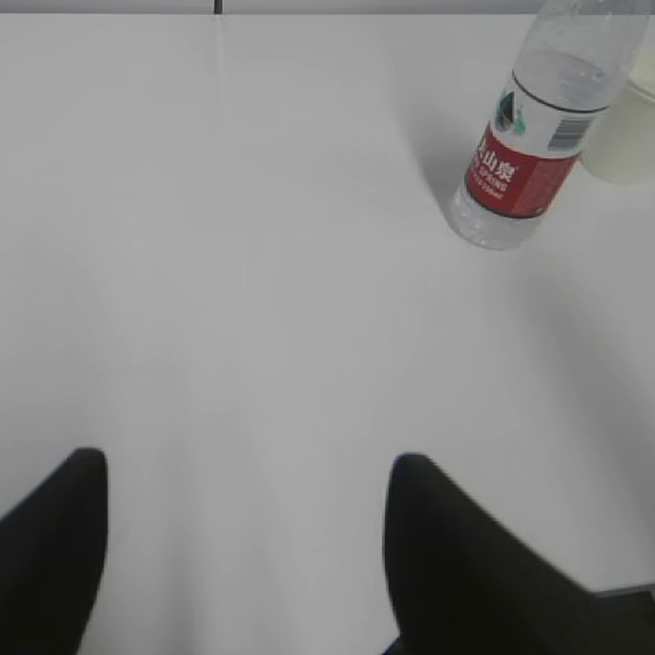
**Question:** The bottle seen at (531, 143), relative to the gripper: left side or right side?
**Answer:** right

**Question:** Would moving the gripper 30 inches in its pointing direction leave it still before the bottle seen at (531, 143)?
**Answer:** No

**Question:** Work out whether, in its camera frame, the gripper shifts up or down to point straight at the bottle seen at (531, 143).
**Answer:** up

